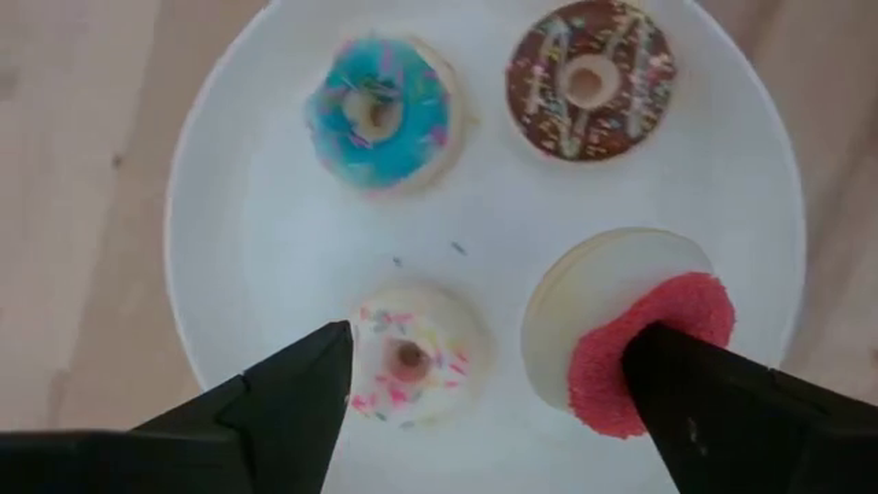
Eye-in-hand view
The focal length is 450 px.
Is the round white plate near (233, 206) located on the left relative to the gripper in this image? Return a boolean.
True
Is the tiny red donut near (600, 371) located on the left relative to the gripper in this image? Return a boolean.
False
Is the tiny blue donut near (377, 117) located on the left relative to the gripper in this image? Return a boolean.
True
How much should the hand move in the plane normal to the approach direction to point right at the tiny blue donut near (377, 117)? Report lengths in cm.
3.1 cm to the left / 4.7 cm up.
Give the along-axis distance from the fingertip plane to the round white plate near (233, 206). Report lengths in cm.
5.3 cm.
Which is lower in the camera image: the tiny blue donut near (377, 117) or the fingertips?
The fingertips.
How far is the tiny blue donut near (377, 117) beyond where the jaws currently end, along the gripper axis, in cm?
5.2 cm.
